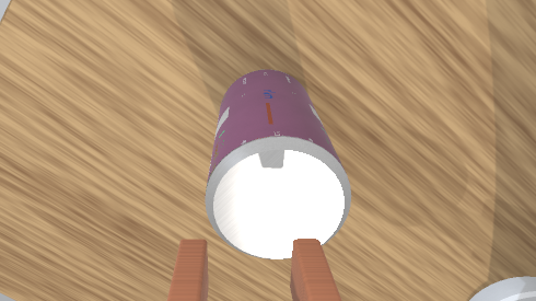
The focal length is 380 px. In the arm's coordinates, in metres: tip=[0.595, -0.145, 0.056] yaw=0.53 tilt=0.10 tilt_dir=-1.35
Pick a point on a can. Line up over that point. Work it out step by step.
Can: at (274, 169)
Where the gripper would land: (248, 202)
Gap right in the picture ≈ 0.010 m
Gap up in the picture ≈ 0.017 m
Picture right, in the arm's axes = (cos(yaw), sin(yaw)) = (cos(0.53), sin(0.53)) = (0.863, 0.506)
Picture up, in the arm's axes = (-sin(yaw), cos(yaw)) = (-0.506, 0.863)
Move = gap right × picture right + gap up × picture up = 0.010 × (0.863, 0.506) + 0.017 × (-0.506, 0.863) = (0.000, 0.020) m
Goal = tip + move = (0.595, -0.145) + (0.000, 0.020) = (0.595, -0.125) m
Distance to move = √(0.000² + 0.020²) = 0.02000 m
Lined up already (within 0.02 m)? 0.02000 ≥ 0.02, so no
